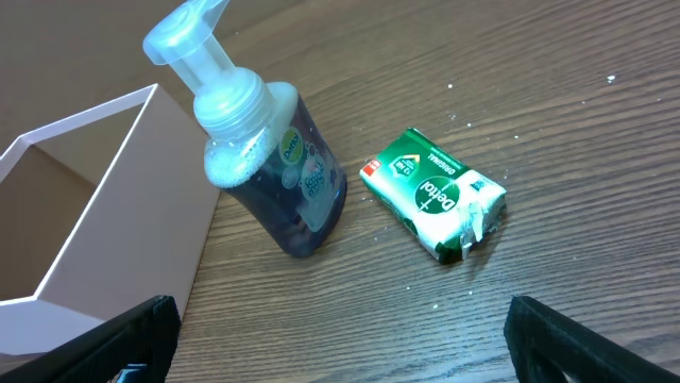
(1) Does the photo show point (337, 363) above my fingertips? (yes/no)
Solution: No.
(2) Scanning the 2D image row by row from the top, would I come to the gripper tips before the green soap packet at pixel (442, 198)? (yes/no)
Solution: No.
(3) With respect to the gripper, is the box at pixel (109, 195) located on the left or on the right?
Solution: Left.
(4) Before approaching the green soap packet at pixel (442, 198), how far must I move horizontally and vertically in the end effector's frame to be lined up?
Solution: 6.3 cm right and 2.0 cm down.
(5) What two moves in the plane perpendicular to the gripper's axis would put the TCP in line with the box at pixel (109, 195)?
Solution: 14.4 cm left and 2.2 cm down.
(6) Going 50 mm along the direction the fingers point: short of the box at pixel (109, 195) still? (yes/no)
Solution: Yes.
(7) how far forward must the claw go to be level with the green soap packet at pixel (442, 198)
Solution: Approximately 11.7 cm.
